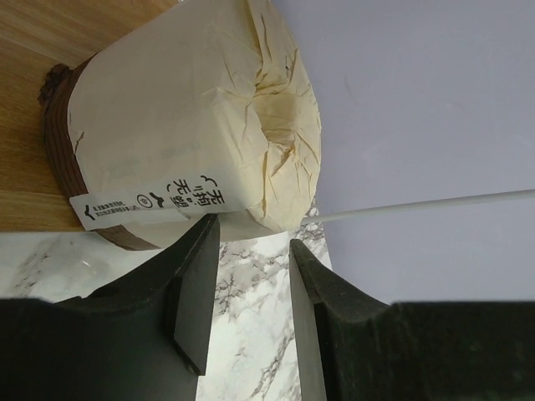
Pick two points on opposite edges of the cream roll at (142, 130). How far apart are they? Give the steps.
Real span ≈ 14.5 cm
Opposite edges: (45, 146), (317, 103)
Apparent span = √((317 − 45)² + (146 − 103)²) = 275 px
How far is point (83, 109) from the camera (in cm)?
14.7
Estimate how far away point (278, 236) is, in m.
0.39
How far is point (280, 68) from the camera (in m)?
0.16
